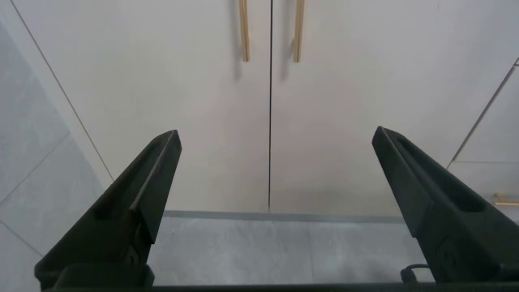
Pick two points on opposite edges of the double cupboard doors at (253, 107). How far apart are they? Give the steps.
True size ~ 81.1 cm
Edges: (74, 107), (483, 107)
Size in pixels = 483 - 74 = 409 px
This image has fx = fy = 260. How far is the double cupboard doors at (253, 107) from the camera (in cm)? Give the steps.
Distance from the camera = focal length * true size / size in pixels = 260 * 81.1 / 409 = 51.6 cm
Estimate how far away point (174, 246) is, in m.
0.781
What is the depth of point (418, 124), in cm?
53.0
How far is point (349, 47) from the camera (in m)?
0.433
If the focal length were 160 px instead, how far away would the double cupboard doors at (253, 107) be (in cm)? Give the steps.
Distance from the camera = focal length * true size / size in pixels = 160 * 81.1 / 409 = 31.7 cm
